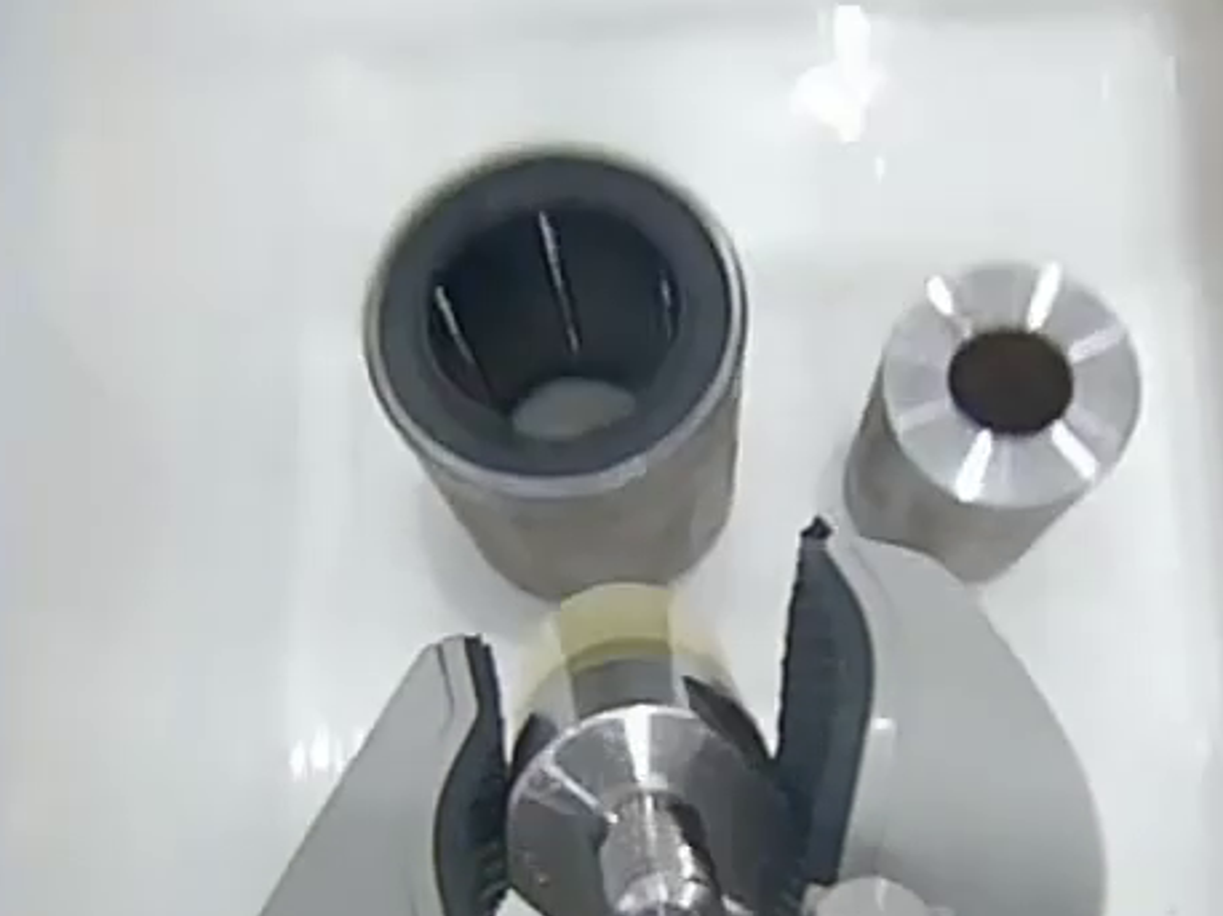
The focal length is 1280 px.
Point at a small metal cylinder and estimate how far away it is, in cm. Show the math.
Position in the image: (1010, 388)
Edge pixels: (879, 366), (1112, 466)
Size in pixels = √((1112 − 879)² + (466 − 366)²) = 254 px
Physical size ≈ 3.7 cm
Depth = focal length × physical size / size in pixels = 1280 × 3.7 / 254 = 18.6 cm
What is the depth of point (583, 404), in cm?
23.2
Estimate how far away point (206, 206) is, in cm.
24.8
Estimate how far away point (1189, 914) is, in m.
0.22
